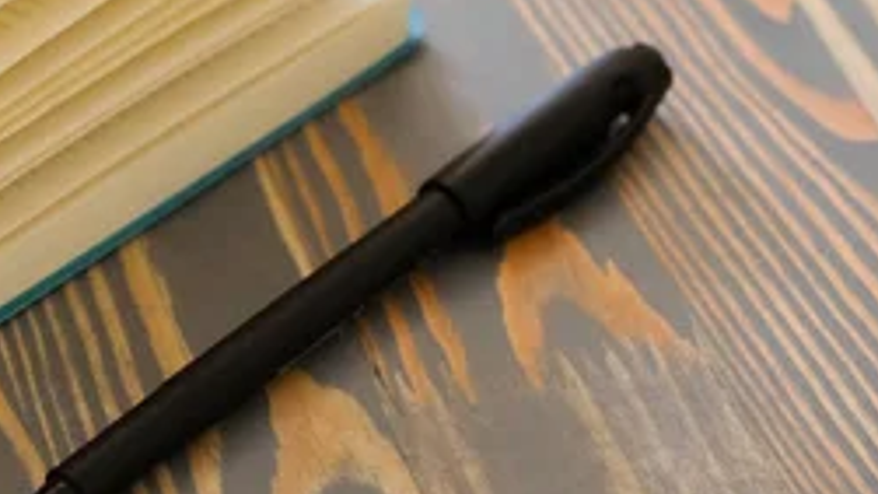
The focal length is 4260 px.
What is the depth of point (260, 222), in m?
0.64
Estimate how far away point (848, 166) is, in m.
0.65
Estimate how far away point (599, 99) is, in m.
0.64
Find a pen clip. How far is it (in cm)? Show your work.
Pixel: (592, 166)
Opposite edges: (494, 239), (662, 82)
Apparent size = sqrt((662 - 494)^2 + (239 - 82)^2) = 230 px
Real size ≈ 3.5 cm
Distance = focal length * real size / apparent size = 4260 * 3.5 / 230 = 64.8 cm
